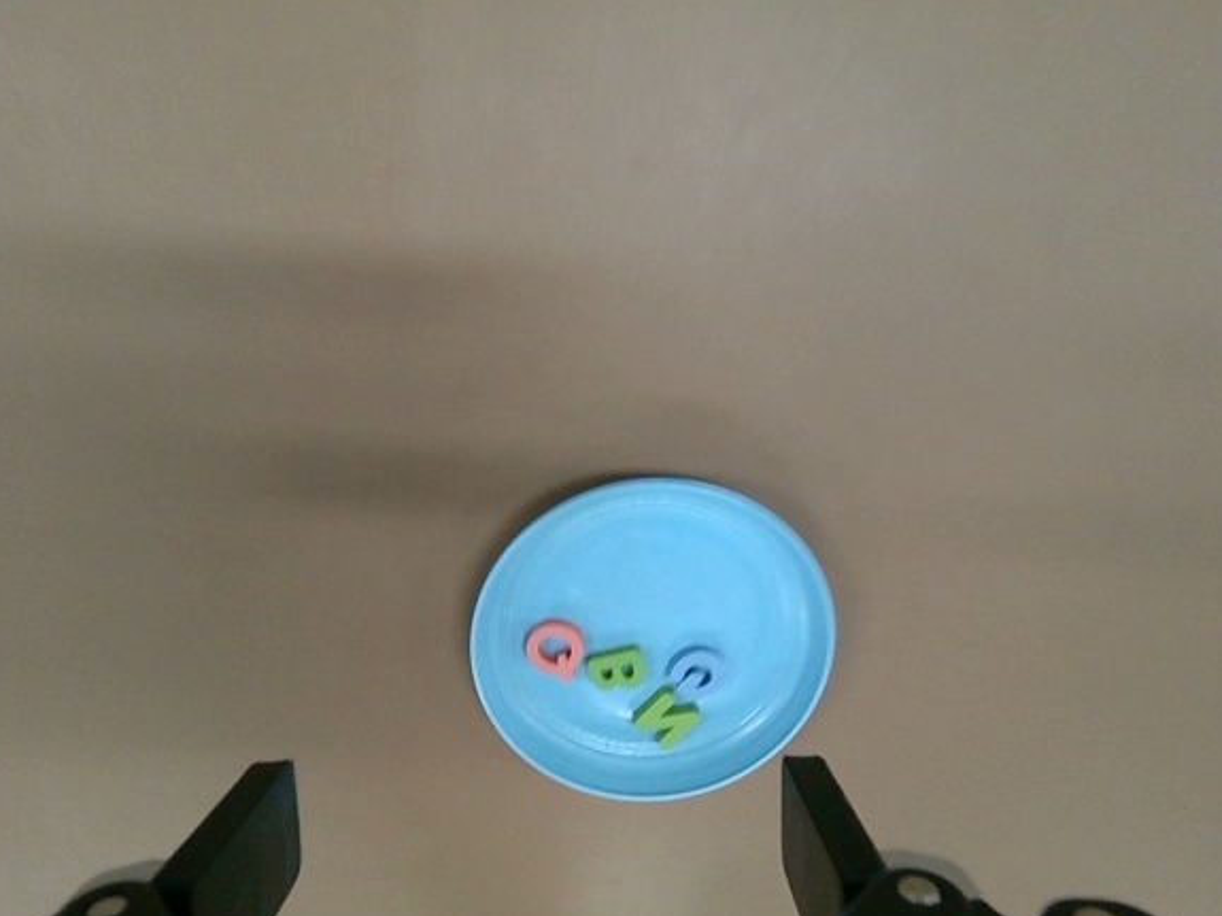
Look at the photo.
the blue plate width ... 196 millimeters.
the blue plate distance from lens ... 455 millimeters.
